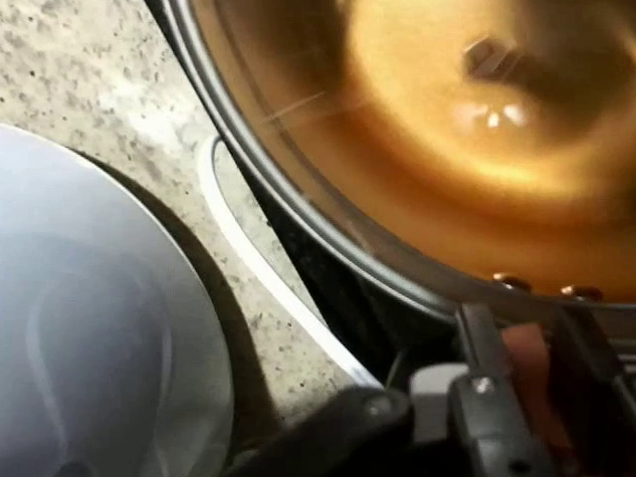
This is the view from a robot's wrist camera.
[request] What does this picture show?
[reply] A close view of a shiny round pan with a golden-brown interior beside a pale round dish on a speckled countertop, with dark gripper parts at the bottom.
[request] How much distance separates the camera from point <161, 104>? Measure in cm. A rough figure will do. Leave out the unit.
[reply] 38
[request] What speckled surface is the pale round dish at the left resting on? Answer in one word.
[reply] Countertop
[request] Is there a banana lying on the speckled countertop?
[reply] No, there isn't.
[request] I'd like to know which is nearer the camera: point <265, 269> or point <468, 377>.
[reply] point <468, 377>
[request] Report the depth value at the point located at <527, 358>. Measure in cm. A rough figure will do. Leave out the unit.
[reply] 15
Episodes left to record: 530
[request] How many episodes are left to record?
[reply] There are 530 episodes left to record.
